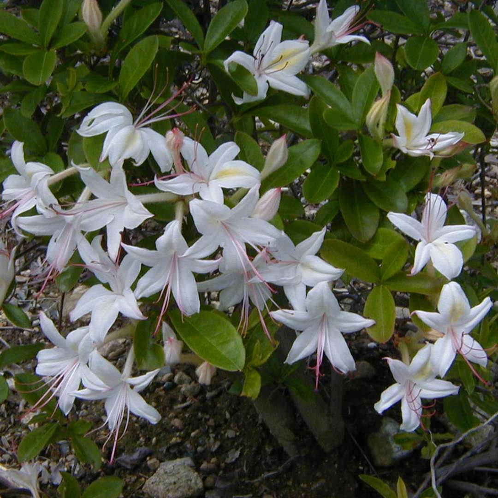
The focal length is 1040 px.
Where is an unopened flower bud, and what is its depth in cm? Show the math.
Location: (275, 157)
Endpoints: (262, 179), (285, 136)
Apparent size = √((285 − 262)² + (179 − 136)²) = 49 px
Physical size ≈ 2.5 cm
Depth = focal length × physical size ÷ apparent size = 1040 × 2.5 ÷ 49 = 53.1 cm
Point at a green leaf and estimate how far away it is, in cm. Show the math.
Location: (211, 338)
Endpoints: (171, 311), (244, 362)
Apparent size = √((244 − 171)² + (362 − 311)²) = 89 px
Physical size ≈ 4.6 cm
Depth = focal length × physical size ÷ apparent size = 1040 × 4.6 ÷ 89 = 53.8 cm
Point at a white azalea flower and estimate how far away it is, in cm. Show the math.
Location: (117, 392)
Endpoints: (90, 355), (151, 423)
Apparent size = √((151 − 90)² + (423 − 355)²) = 91 px
Physical size ≈ 5.0 cm
Depth = focal length × physical size ÷ apparent size = 1040 × 5.0 ÷ 91 = 57.1 cm
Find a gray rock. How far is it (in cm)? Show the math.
Location: (386, 444)
Endpoints: (386, 417), (386, 466)
Apparent size = 466 − 417 = 49 px
Physical size ≈ 3.9 cm
Depth = focal length × physical size ÷ apparent size = 1040 × 3.9 ÷ 49 = 82.8 cm
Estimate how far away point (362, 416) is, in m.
0.859
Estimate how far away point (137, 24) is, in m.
0.577
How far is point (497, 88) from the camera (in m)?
0.611
